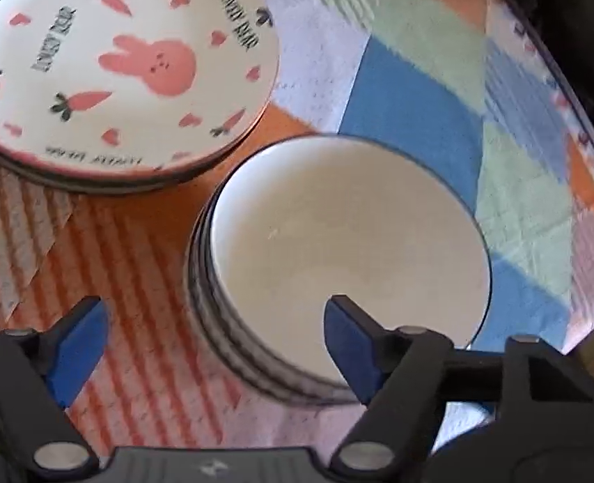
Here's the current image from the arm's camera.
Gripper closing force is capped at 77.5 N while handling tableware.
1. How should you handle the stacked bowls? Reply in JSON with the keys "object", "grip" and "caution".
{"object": "stacked bowls", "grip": "close gently on the rim with one finger inside and one outside", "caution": "lift slowly and keep level so the stack does not slip or knock together"}
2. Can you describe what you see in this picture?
A stack of white bowls with dark rims sits beside a plate printed with a pink rabbit, carrots and hearts on a colorful patchwork cloth, with an open gripper in the foreground.
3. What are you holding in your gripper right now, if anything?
Your gripper is open and does not appear to be holding anything.
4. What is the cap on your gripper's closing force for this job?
77.5 N
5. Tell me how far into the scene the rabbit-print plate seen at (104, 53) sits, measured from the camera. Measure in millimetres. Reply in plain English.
270 millimetres or so.
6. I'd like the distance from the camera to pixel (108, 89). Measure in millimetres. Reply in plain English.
About 263 millimetres.
